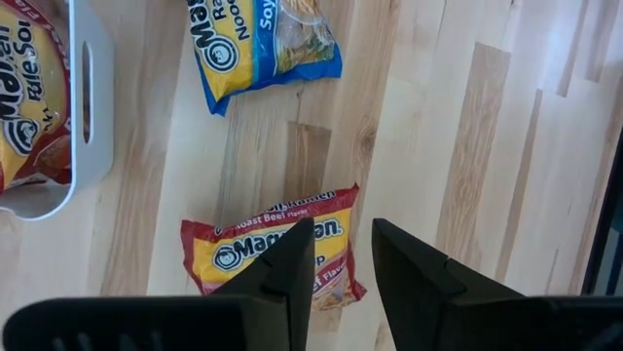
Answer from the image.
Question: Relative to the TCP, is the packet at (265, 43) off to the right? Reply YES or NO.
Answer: NO.

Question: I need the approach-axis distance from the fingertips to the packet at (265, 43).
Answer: 14.1 centimeters.

